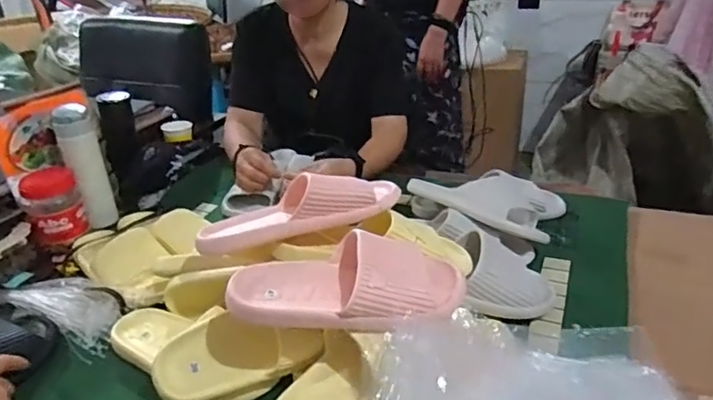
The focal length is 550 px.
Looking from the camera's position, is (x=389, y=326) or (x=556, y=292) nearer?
(x=389, y=326)

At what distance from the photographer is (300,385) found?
1.963ft

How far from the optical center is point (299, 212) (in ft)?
2.162

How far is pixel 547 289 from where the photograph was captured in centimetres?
74.4

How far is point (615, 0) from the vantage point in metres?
2.136

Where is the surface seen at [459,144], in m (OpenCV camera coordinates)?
(0.345, -0.187, 1.836)

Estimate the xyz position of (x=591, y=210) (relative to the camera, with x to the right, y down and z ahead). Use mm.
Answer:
(406, 18, 947)

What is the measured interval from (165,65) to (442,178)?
895 mm

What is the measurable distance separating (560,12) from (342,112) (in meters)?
1.142

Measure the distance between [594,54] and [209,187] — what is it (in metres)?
1.581

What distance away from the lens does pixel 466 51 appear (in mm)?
1771

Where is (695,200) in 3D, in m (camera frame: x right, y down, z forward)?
(0.655, 0.001, 1.061)

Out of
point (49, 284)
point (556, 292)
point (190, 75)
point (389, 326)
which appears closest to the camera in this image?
point (389, 326)

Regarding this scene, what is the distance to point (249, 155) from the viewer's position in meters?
0.975

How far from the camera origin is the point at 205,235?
67.5cm

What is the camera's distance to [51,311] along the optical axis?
0.783m

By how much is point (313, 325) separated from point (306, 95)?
0.805 meters

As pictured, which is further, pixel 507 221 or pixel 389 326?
pixel 507 221

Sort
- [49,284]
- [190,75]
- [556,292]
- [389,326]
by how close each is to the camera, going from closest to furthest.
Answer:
[389,326], [556,292], [49,284], [190,75]

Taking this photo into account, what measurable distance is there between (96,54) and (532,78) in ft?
5.599

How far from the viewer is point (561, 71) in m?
2.307

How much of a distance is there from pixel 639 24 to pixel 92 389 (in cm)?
219.1

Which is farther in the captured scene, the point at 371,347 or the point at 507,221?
the point at 507,221
